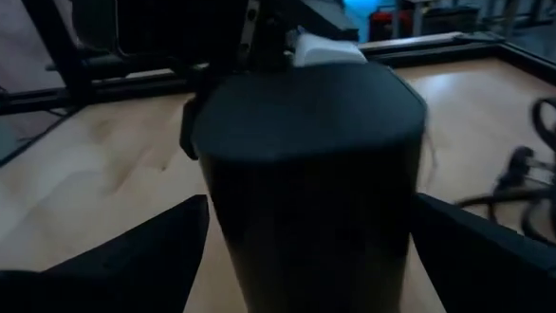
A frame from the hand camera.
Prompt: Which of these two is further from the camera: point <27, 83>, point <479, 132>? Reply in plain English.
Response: Point <27, 83> lies farther out.

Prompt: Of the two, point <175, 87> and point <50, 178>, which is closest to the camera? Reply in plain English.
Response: Going with point <50, 178>.

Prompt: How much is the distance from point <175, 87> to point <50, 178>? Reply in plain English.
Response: Best guess: 0.257 metres.

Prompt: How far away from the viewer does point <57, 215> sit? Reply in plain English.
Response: 0.296 metres, roughly.

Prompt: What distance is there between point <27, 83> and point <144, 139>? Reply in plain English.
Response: approx 2.279 metres

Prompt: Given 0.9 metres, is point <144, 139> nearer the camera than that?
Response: yes

